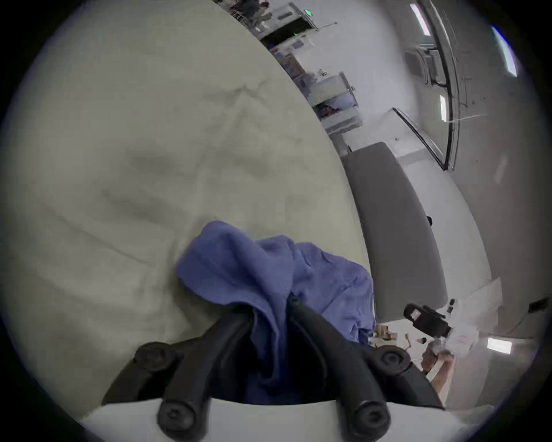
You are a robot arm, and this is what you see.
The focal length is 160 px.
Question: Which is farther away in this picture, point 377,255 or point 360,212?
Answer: Point 360,212

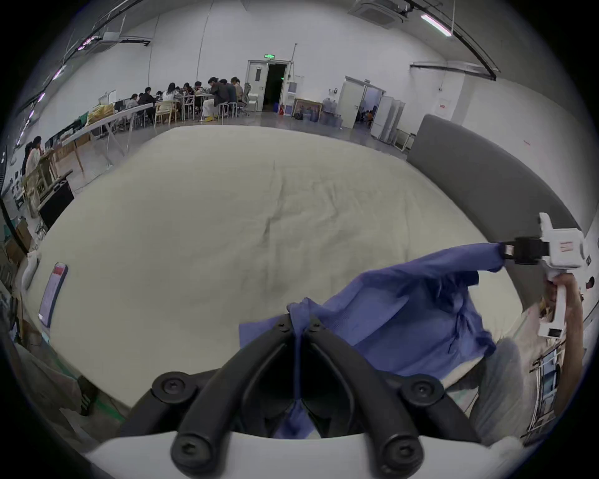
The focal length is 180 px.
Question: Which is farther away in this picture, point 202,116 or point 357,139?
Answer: Point 357,139

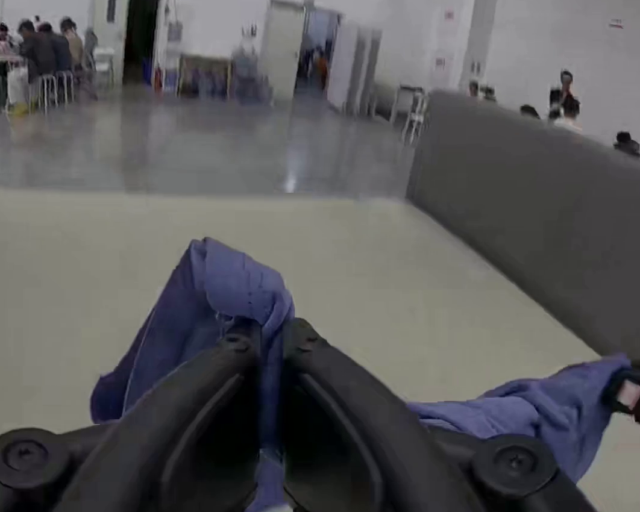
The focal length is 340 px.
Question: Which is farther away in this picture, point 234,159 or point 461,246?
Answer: Point 234,159

